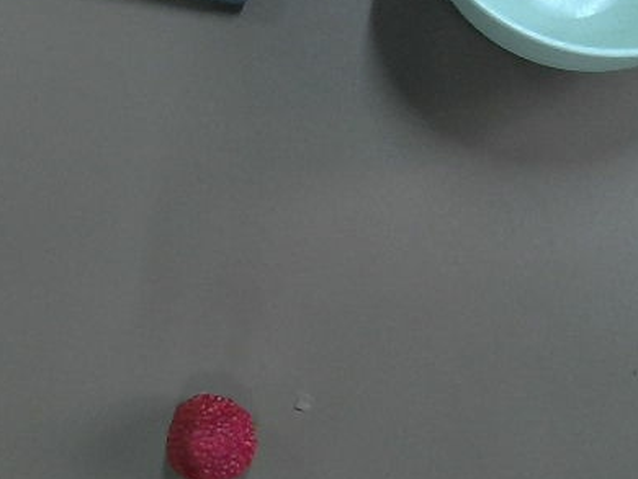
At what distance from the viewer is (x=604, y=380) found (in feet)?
0.929

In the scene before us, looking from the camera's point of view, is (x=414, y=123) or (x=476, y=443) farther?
(x=414, y=123)

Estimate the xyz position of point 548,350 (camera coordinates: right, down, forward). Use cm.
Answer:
(8.8, 4.3, 28.7)

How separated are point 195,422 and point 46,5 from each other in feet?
0.622

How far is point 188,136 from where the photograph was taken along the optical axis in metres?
0.311

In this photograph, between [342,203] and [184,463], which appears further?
[342,203]

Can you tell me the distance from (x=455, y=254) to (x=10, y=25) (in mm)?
211

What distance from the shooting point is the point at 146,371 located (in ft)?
0.969

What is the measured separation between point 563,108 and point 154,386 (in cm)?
19.7

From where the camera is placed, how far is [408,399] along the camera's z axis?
287 millimetres

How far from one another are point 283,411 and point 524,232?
0.116m

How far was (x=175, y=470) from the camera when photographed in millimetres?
267

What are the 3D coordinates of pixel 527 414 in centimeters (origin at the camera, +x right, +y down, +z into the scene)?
(7.9, 6.6, 28.3)

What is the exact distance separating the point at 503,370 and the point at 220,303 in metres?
0.112

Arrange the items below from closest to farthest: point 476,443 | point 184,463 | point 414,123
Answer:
1. point 184,463
2. point 476,443
3. point 414,123

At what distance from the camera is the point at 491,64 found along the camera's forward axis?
30.8 cm

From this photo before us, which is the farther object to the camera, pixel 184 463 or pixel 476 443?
pixel 476 443

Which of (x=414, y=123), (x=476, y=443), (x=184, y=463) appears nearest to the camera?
(x=184, y=463)

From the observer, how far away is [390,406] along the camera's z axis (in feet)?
0.941

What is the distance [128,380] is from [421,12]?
7.50 inches

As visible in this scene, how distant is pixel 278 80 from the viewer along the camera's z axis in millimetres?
313

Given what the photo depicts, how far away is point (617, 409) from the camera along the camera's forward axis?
28.1cm

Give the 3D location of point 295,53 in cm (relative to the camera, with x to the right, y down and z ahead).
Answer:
(-1.0, -7.8, 31.5)
